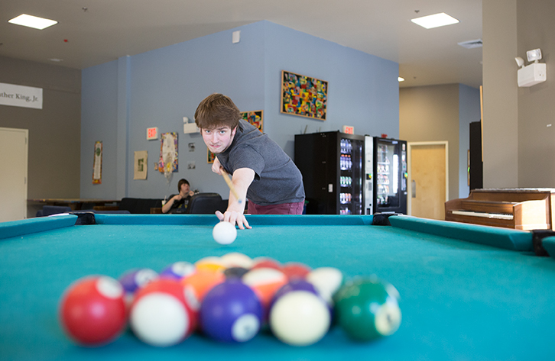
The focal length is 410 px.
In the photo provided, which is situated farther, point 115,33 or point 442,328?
point 115,33

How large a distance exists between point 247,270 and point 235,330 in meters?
0.25

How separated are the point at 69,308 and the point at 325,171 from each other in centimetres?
570

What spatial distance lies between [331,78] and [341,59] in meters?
0.47

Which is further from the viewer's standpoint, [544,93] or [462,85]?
[462,85]

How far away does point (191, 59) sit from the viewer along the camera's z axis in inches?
275

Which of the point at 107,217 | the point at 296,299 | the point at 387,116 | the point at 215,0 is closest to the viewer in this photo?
the point at 296,299

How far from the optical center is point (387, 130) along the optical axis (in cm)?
805

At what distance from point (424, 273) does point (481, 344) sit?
469 millimetres

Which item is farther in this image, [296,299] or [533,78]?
[533,78]

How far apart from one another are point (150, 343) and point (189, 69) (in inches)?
270

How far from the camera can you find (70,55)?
312 inches

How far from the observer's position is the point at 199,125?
2.35 m

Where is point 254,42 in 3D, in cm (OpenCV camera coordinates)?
(-34, -208, 621)

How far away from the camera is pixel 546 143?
3.90 meters

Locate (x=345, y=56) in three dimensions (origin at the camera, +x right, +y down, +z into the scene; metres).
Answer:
(1.20, -2.19, 7.32)

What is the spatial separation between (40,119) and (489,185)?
826 centimetres

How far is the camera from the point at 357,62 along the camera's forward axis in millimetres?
7543

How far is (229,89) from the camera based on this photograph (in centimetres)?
647

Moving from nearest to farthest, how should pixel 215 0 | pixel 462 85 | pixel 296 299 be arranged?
pixel 296 299 → pixel 215 0 → pixel 462 85

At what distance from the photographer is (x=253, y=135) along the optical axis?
261cm

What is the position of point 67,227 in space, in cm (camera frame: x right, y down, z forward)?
(-113, 25, 223)

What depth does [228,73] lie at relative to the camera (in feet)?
21.2
